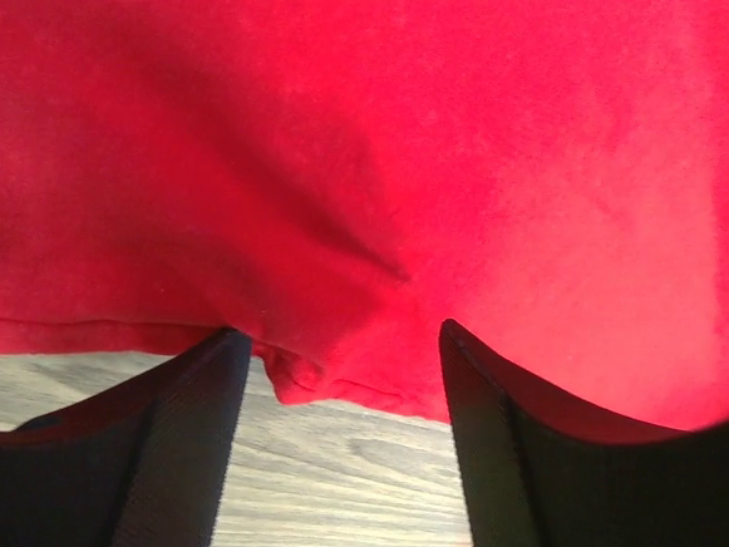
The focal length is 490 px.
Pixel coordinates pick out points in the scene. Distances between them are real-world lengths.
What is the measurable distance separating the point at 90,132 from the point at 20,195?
0.022 meters

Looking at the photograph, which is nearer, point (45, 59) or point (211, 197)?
point (45, 59)

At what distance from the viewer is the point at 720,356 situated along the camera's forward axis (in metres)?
0.292

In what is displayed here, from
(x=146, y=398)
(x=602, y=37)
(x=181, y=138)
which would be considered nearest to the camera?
(x=146, y=398)

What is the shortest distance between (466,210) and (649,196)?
82 millimetres

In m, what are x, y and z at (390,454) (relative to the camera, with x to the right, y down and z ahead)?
(0.012, 0.084, 0.228)

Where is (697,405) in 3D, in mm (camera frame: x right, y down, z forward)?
(225, 90, 331)

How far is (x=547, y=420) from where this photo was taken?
0.076m

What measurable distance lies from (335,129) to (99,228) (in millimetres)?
62

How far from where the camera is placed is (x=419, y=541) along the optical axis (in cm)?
29.9

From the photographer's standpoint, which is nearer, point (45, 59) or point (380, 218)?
point (45, 59)

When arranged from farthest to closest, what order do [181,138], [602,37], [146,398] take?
1. [602,37]
2. [181,138]
3. [146,398]

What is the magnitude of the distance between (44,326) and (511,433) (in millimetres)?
117

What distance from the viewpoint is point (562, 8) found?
0.414 feet

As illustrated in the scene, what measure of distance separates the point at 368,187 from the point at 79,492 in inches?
3.87

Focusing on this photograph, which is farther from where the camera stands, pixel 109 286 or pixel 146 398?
pixel 109 286

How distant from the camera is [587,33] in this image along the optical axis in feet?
0.437

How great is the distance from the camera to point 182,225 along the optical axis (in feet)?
0.406

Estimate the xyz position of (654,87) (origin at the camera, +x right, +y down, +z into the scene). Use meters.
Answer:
(0.091, -0.059, 0.153)

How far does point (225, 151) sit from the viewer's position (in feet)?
0.384

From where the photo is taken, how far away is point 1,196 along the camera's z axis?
0.105 metres

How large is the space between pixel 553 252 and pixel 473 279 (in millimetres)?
34

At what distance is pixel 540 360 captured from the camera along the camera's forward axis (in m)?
0.223
